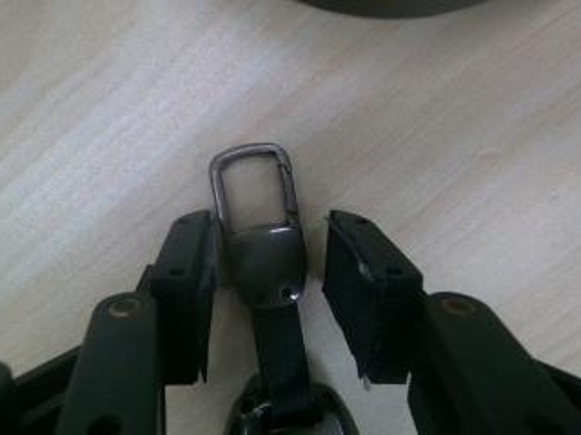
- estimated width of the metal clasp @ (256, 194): 0.8 inches.
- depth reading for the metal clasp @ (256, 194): 4.2 inches.
